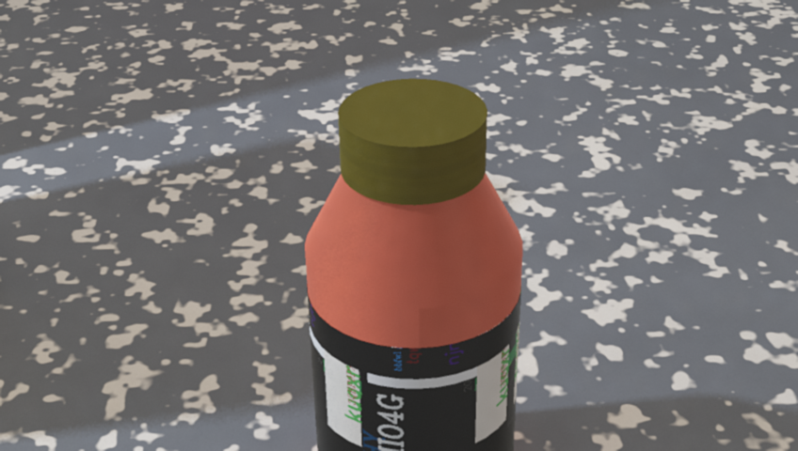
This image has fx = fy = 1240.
- What's the range from the camera to the bottle near column 414, row 279? Give it in cm. Answer in a sentence.
- It's about 24.7 centimeters away.
- What's the range from the camera to the spot at pixel column 212, row 126? Give it in cm. Answer in a sentence.
- It's about 46.8 centimeters away.
- What's the range from the camera to the spot at pixel column 462, row 311? Give it in cm. Answer in a sentence.
- It's about 25.0 centimeters away.
- What's the range from the camera to the spot at pixel column 456, row 69? Give it in cm. Answer in a sentence.
- It's about 50.6 centimeters away.
- What's the range from the camera to the spot at pixel column 389, row 370? Give it in cm. Answer in a sentence.
- It's about 25.7 centimeters away.
- What's the range from the camera to the spot at pixel column 493, row 174? Give it in cm. Answer in a sentence.
- It's about 43.4 centimeters away.
